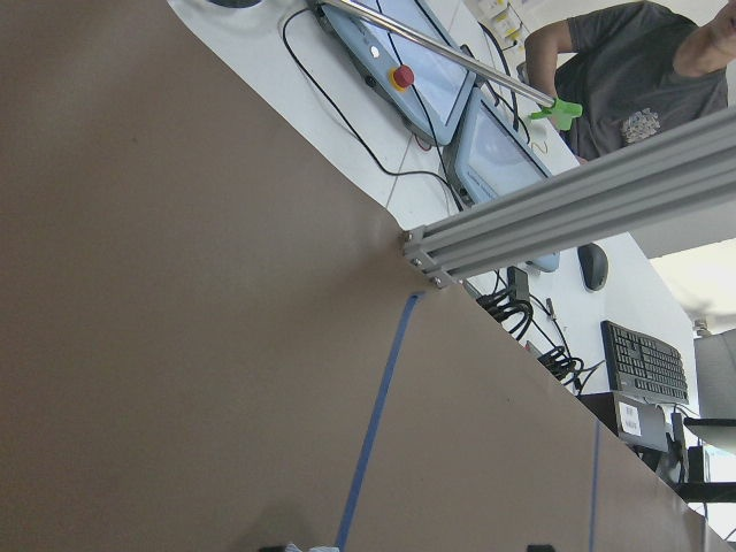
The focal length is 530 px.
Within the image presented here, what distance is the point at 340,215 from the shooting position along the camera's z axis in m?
0.484

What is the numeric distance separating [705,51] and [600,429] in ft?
3.928

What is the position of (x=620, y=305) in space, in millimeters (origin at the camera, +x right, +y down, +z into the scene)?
(570, 59, 1211)

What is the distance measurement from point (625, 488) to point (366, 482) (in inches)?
20.25

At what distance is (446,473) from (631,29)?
146.6cm

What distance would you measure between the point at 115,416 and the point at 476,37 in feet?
3.213

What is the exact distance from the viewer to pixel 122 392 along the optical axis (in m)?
0.314

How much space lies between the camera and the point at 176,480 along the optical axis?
1.059ft

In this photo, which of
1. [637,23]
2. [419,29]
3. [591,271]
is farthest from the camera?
[637,23]

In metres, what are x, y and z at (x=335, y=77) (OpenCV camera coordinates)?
(-0.044, -0.263, 0.698)

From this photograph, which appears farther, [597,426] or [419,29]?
[419,29]

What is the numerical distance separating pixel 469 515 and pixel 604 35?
4.852ft

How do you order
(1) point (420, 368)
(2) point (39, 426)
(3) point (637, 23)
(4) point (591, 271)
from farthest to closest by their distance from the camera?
(3) point (637, 23) → (4) point (591, 271) → (1) point (420, 368) → (2) point (39, 426)

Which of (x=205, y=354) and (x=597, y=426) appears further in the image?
(x=597, y=426)

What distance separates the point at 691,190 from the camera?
38.4cm

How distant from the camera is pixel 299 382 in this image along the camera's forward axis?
1.330 ft

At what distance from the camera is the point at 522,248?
474 mm

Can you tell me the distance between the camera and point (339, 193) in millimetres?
490

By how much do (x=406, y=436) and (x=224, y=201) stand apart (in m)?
0.252

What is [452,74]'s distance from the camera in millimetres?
859

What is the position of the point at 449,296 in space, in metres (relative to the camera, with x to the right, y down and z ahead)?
(0.086, 0.018, 0.569)

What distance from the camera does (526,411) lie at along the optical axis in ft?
2.048

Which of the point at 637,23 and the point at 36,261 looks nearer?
the point at 36,261
